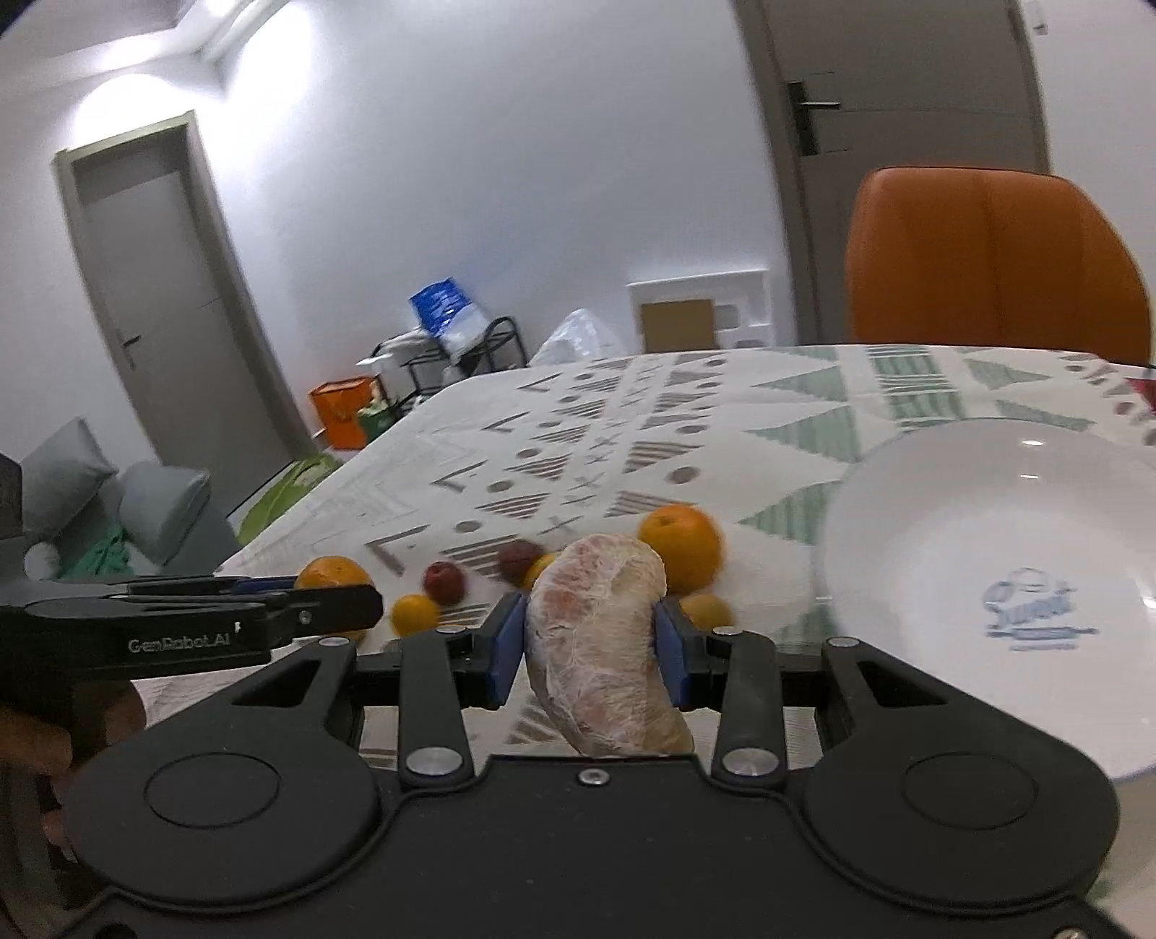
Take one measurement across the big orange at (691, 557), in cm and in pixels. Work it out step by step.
Physical size ≈ 4.2 cm
Edge pixels: (663, 506), (707, 585)
Size in pixels = √((707 − 663)² + (585 − 506)²) = 90 px
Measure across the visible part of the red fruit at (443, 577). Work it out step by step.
Physical size ≈ 2.4 cm
Edge pixels: (443, 561), (443, 605)
Size in pixels = 605 − 561 = 44 px
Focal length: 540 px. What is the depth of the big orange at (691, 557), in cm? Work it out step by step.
Depth = focal length × physical size / size in pixels = 540 × 4.2 / 90 = 25.2 cm
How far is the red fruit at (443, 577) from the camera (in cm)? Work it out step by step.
Depth = focal length × physical size / size in pixels = 540 × 2.4 / 44 = 29.5 cm
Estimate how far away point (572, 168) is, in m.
1.535
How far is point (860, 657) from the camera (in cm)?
8.1
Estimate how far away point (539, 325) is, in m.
1.911
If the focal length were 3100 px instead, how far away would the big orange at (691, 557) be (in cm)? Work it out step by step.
Depth = focal length × physical size / size in pixels = 3100 × 4.2 / 90 = 144.7 cm
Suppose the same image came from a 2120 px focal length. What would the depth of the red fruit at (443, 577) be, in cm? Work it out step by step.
Depth = focal length × physical size / size in pixels = 2120 × 2.4 / 44 = 115.6 cm
